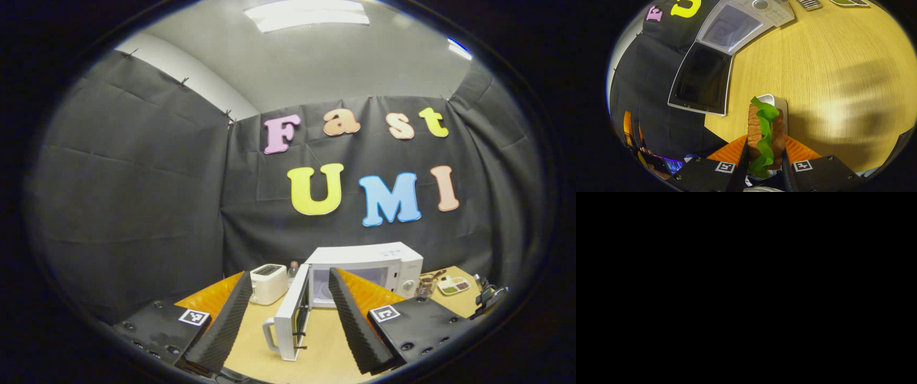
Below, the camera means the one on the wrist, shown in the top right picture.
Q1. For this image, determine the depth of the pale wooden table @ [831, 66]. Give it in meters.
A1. 0.144 meters.

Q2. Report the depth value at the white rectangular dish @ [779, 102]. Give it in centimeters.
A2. 19.4 centimeters.

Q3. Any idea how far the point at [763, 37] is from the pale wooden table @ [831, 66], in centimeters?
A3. 31.2 centimeters.

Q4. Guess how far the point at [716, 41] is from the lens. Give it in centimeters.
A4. 45.9 centimeters.

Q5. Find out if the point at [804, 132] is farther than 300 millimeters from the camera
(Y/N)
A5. N.

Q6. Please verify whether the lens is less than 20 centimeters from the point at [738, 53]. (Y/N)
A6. N.

